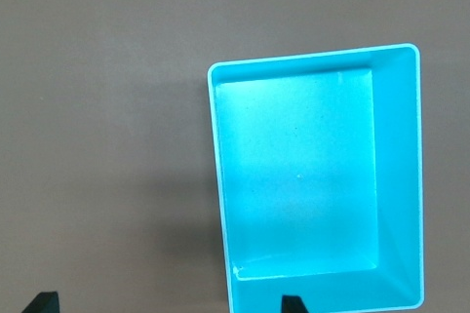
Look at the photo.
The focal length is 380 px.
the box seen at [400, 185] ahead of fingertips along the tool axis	32.0 cm
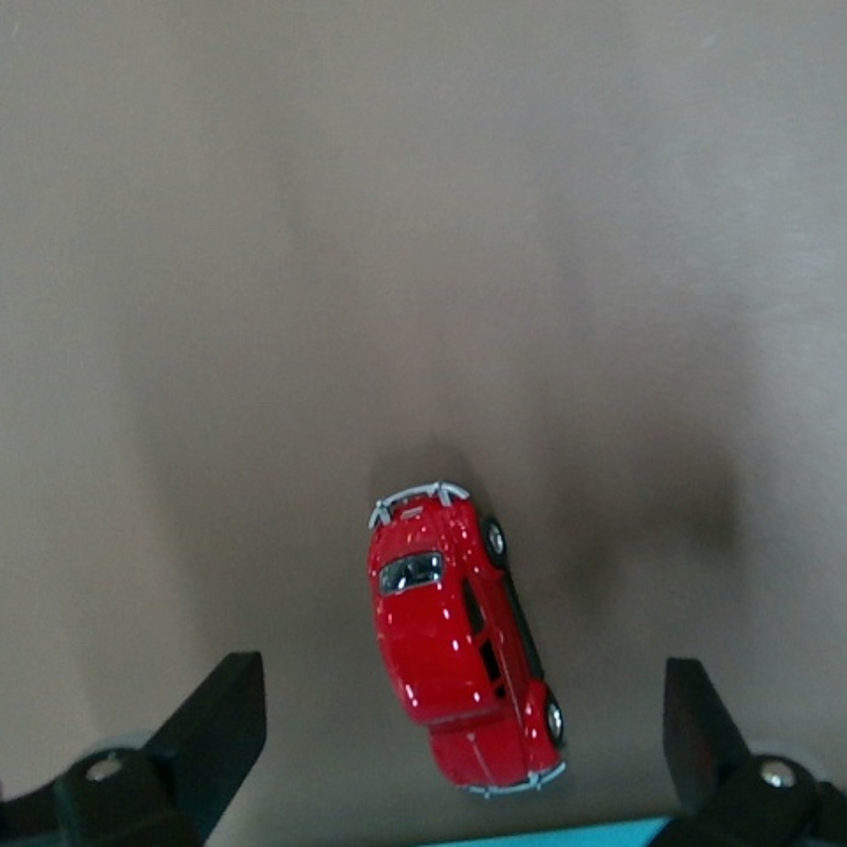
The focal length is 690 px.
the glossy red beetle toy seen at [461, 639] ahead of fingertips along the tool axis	4.4 cm
